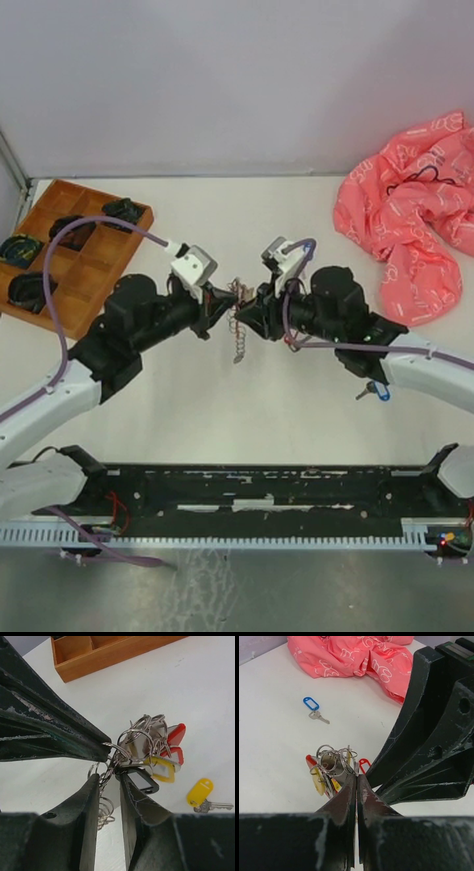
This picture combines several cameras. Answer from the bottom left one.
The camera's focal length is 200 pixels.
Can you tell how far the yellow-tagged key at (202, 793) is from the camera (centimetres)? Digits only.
30
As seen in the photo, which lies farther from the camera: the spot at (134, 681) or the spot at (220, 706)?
spot at (134, 681)
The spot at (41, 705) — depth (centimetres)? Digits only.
10
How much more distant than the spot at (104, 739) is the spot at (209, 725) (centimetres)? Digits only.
22
